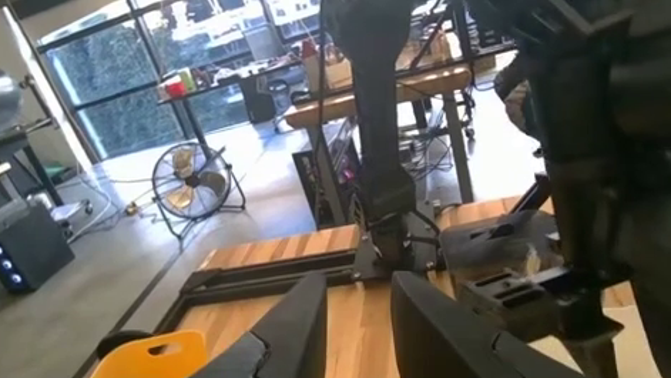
Q: From where this photo was taken, how far away is the spot at <111, 24>? (in metres) Digits only.
A: 4.47
Q: Quick one: depth of the spot at <23, 233>? (in metres) Digits only.
A: 3.22
Q: Pick the farther one: the spot at <113, 73> or the spot at <247, 308>.
A: spot at <113, 73>
Q: which of the spot at <301, 160> and the spot at <432, 227> does the camera see from farther away
A: spot at <301, 160>
